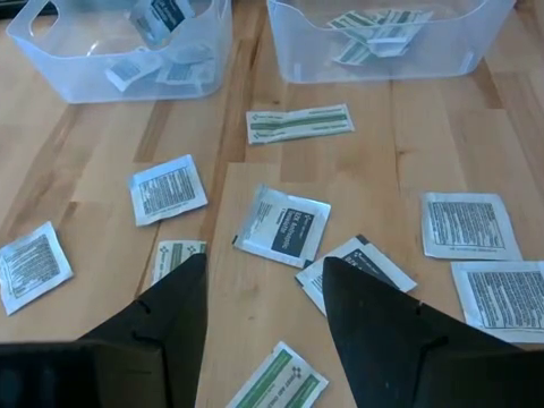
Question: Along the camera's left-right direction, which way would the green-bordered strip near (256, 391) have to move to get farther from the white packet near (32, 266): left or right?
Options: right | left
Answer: right

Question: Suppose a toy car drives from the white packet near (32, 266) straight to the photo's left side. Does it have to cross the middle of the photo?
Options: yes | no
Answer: no

